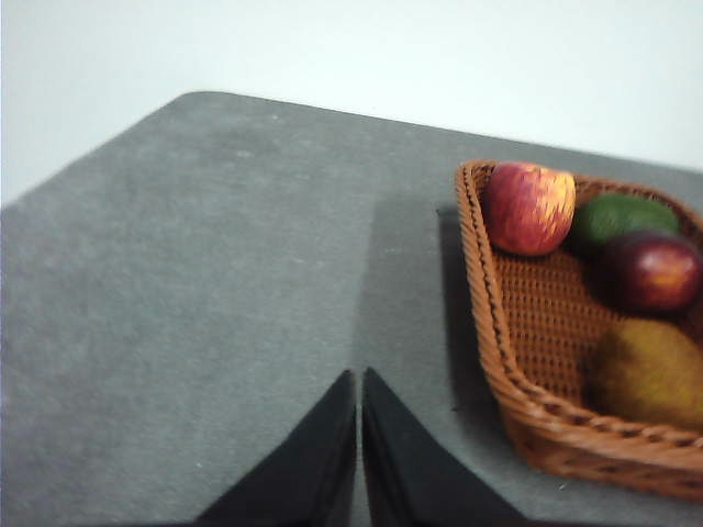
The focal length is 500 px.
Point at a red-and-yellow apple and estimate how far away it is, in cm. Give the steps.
Pixel: (528, 208)
Opposite edges: (516, 253), (536, 164)
Size in pixels = √((536 − 516)² + (253 − 164)²) = 91 px
Actual size ≈ 6.9 cm
Distance from the camera = focal length × actual size / size in pixels = 500 × 6.9 / 91 = 37.9 cm
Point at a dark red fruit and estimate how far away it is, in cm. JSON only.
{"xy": [654, 272], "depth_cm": 32.8}
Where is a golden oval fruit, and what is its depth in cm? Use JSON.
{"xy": [649, 374], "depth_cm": 24.4}
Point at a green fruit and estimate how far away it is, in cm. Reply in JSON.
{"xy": [622, 216], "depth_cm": 38.1}
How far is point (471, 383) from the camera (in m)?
0.29
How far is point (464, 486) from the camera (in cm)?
7.4
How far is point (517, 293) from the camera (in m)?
0.36
